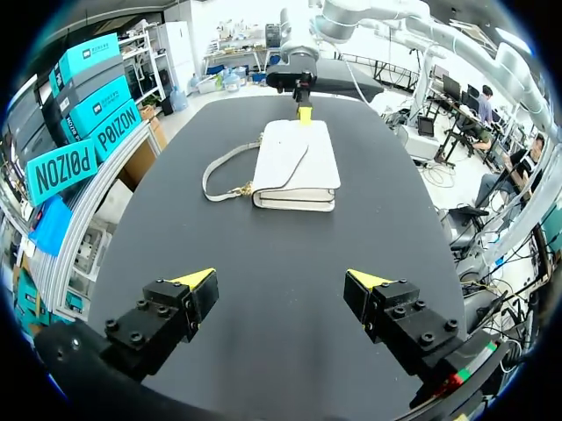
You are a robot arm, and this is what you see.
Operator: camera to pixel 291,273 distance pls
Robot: about 24.7 centimetres
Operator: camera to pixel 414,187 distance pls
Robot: about 33.7 centimetres
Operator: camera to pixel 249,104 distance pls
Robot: about 62.2 centimetres
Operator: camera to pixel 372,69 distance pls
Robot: about 319.9 centimetres
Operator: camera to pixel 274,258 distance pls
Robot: about 26.2 centimetres
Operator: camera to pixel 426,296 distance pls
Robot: about 20.1 centimetres
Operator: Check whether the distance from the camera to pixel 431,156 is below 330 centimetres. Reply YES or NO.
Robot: YES
